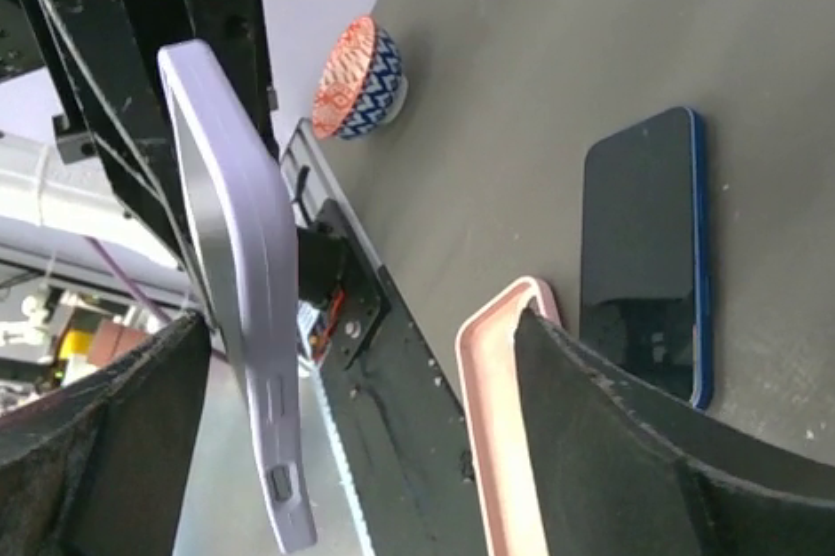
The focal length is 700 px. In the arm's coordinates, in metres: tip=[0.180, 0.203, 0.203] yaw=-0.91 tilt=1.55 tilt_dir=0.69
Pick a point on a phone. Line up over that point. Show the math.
Phone: at (647, 278)
Going straight down, the gripper lands at: (362, 329)
Offset right in the image: about -0.045 m (as if seen from straight overhead; perspective puts the point's pixel right of the landing spot)
Offset up in the image: about 0.106 m
Image right, in the arm's axes = (cos(yaw), sin(yaw)) = (cos(-0.91), sin(-0.91)) = (0.614, -0.790)
Image up, in the arm's axes = (-sin(yaw), cos(yaw)) = (0.790, 0.614)
Move = offset right * image right + offset up * image up = -0.045 * (0.614, -0.790) + 0.106 * (0.790, 0.614) = (0.056, 0.101) m
Goal = tip + move = (0.180, 0.203) + (0.056, 0.101) = (0.236, 0.304) m
Length of the move = sqrt(0.056^2 + 0.101^2) = 0.115 m
Lined up to begin with (within 0.02 m)? 0.115 >= 0.02, so no
